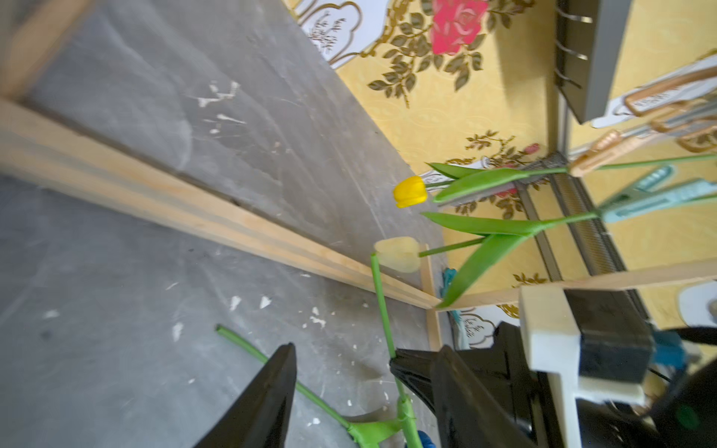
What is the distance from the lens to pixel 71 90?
15.8 cm

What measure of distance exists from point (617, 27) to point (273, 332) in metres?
0.54

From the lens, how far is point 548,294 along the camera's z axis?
0.382ft

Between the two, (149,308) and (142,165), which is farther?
(149,308)

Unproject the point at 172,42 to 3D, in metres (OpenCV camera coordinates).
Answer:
(-0.169, -0.147, 0.224)

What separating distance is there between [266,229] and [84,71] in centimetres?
15.1

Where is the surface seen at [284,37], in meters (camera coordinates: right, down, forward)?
(-0.114, -0.252, 0.375)

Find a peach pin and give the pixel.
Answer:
[598, 159]

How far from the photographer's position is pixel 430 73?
544 millimetres

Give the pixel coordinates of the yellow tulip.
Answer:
(409, 191)

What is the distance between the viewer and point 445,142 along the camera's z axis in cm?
71.8

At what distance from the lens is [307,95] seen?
1.267 feet

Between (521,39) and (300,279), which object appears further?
(521,39)

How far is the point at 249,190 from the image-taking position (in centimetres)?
24.9

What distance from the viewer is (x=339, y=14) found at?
1.458 ft

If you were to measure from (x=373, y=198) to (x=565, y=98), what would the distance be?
439mm

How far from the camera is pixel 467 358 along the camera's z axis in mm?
191

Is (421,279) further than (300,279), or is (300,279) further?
(421,279)

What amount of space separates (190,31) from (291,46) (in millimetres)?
172

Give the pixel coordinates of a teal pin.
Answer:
(652, 202)

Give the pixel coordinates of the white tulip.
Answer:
(398, 254)
